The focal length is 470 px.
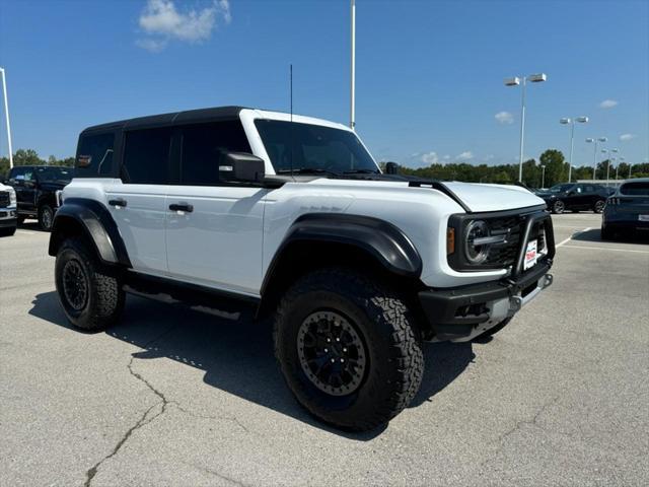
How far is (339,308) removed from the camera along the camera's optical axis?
2785 millimetres

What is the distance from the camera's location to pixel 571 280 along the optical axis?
7.22 metres

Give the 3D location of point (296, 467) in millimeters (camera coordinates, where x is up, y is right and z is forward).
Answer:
(-1179, -147, 2496)

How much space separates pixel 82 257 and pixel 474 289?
145 inches

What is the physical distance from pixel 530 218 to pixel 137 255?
3.25 m

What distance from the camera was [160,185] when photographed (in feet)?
13.4

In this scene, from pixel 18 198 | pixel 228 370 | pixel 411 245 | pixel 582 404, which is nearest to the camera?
pixel 411 245

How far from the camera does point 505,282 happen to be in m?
2.85

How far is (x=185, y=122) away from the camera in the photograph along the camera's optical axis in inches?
156

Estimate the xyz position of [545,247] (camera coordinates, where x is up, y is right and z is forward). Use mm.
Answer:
(-28, 1722, 3695)

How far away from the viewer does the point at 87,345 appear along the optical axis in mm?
4312

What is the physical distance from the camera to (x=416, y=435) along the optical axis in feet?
9.24

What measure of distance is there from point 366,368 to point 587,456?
4.18ft

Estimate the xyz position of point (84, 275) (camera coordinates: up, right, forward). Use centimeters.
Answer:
(-31, -231, 456)

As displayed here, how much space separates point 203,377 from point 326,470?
1.48m

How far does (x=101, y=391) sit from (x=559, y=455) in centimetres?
298

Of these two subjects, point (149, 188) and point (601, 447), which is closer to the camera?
point (601, 447)

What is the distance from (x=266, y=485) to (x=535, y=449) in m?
1.50

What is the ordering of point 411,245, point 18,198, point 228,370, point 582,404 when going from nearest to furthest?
point 411,245 < point 582,404 < point 228,370 < point 18,198

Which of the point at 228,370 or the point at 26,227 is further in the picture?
the point at 26,227

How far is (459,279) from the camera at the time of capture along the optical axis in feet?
8.66

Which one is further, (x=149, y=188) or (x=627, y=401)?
(x=149, y=188)

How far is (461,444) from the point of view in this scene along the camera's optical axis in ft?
8.89
